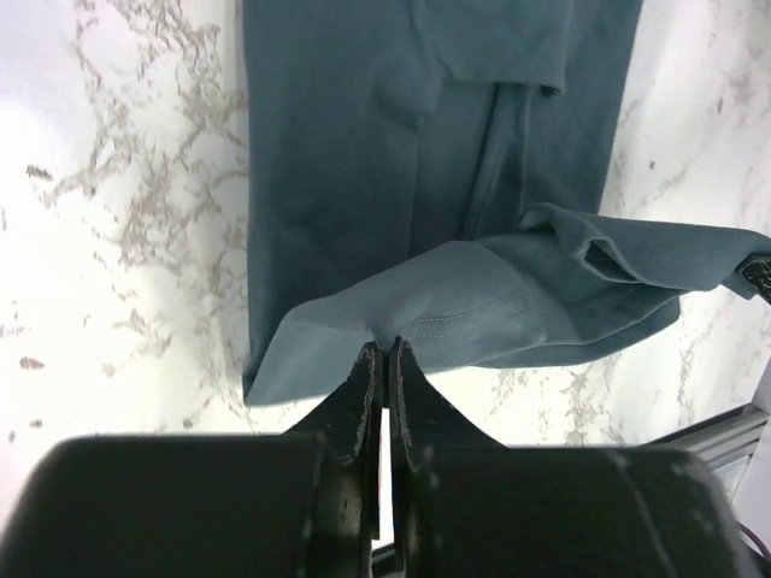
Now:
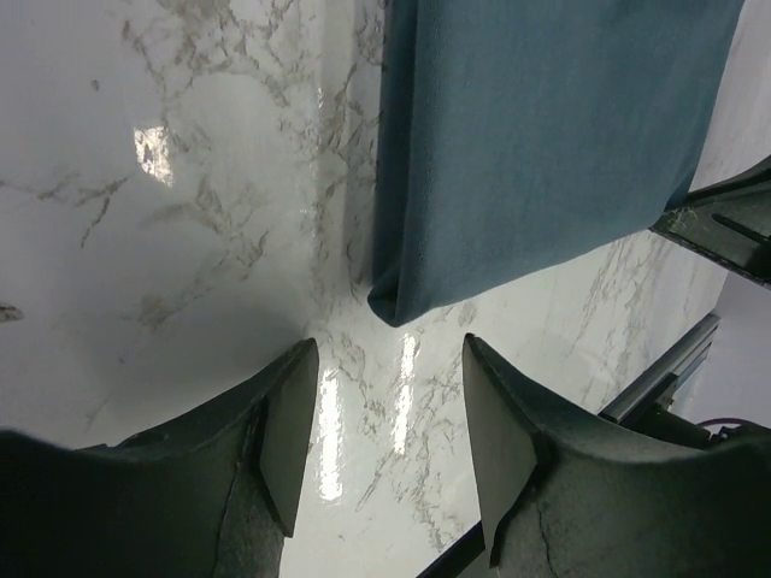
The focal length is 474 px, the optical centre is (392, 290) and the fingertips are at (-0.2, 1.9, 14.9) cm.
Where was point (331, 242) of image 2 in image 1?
[216, 339]
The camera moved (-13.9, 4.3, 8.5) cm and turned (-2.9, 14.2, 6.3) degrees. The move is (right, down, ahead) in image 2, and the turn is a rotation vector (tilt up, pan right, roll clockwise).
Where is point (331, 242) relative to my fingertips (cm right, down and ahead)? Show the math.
Same point in image 1: (216, 339)
Lens distortion: small
Without the rotation = (216, 339) rotated by (2.9, -14.2, -6.3) degrees = (73, 348)
Disparity in x = 73 - 331 = -258 px
Pixels from centre = 73 - 392 = -319 px
Depth = (focal length · move right - pixels from centre · move ahead) / disparity = (474 · (-13.9) - (-319) · 8.5) / (-258) = (-6588.6 - (-2711.5)) / (-258) = -3877.1 / (-258) = 15.0 cm
Right of the camera = (x - centre x) · depth / focal length = (331 - 392) · 15.0 / 474 = -1.9 cm
Down from the camera = (y - centre y) · depth / focal length = (242 - 290) · 15.0 / 474 = -1.5 cm
From the fingertips = (right, down, depth) - fingertips = (-1.9, -1.5, 15.0) - (-0.2, 1.9, 14.9) = (-1.7, -3.4, 0.1) cm
Would the fingertips close on that exact spot? no
